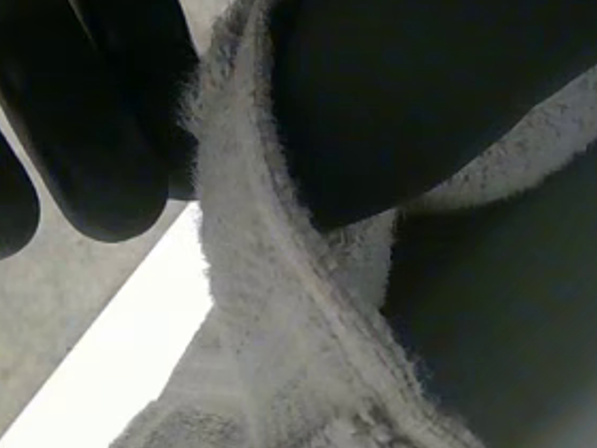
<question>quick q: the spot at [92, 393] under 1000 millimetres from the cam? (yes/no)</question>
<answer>Yes.</answer>
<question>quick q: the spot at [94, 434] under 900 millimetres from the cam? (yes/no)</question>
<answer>Yes.</answer>
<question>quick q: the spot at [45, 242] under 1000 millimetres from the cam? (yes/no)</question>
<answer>Yes.</answer>
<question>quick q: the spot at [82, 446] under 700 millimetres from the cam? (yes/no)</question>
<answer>Yes.</answer>
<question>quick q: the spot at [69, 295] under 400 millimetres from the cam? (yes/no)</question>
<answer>No.</answer>
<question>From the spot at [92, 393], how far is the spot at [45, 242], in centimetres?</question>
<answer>About 15.6 centimetres.</answer>
